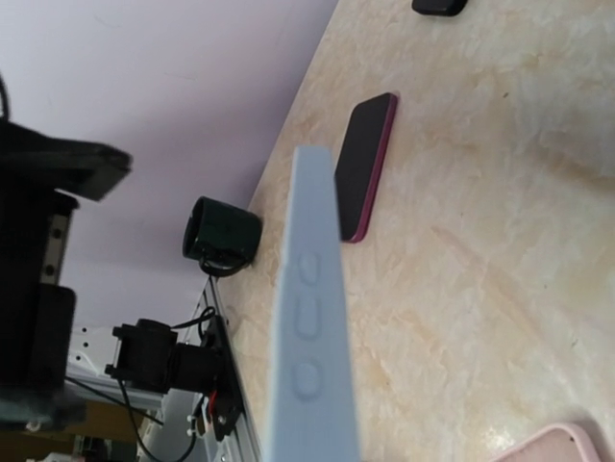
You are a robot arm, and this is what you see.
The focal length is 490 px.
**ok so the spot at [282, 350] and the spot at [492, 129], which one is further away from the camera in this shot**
the spot at [492, 129]

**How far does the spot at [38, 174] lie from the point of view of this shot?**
Depth: 8.5 inches.

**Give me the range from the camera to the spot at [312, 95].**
Around 25.2 inches.

